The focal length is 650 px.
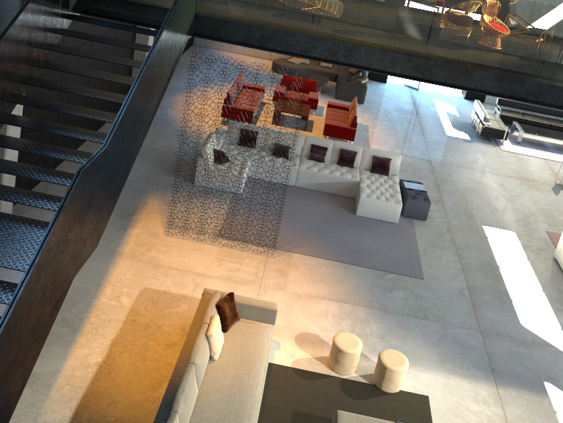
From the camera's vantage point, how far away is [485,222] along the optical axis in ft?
45.3

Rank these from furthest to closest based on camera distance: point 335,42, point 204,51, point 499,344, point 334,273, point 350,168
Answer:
point 204,51
point 350,168
point 334,273
point 499,344
point 335,42

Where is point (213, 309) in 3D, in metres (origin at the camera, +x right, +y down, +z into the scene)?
(-0.86, 1.22, 8.53)

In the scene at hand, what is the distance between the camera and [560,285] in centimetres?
1202

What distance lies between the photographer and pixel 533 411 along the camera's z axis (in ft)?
29.5

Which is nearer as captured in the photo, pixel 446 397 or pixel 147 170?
pixel 446 397

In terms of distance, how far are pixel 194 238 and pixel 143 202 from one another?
1.45 m

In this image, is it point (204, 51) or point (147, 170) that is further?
point (204, 51)

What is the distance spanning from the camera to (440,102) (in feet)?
70.2

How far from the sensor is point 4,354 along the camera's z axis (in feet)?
17.8

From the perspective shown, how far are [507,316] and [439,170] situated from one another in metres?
5.81

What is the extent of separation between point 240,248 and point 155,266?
5.06ft

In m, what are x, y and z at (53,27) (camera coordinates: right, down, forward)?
(-3.16, -2.53, 8.76)

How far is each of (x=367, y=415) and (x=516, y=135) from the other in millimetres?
13637

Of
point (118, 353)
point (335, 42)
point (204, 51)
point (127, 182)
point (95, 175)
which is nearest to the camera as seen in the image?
point (95, 175)

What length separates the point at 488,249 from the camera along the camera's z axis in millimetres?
12751

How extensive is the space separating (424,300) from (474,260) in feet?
6.55

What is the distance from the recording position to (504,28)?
45.2 ft

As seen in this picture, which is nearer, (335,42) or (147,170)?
(335,42)

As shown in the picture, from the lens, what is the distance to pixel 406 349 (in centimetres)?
966

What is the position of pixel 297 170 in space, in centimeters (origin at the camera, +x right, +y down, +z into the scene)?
(34, -86, 1355)

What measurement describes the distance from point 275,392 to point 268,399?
0.15m

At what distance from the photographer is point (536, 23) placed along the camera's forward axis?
2042cm
